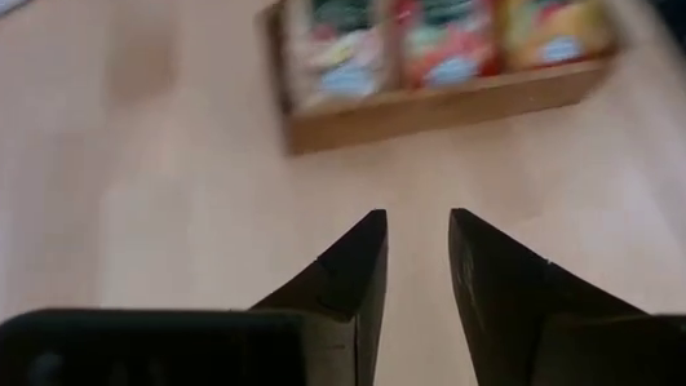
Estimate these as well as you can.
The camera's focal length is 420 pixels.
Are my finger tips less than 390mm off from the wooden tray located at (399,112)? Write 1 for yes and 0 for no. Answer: 1
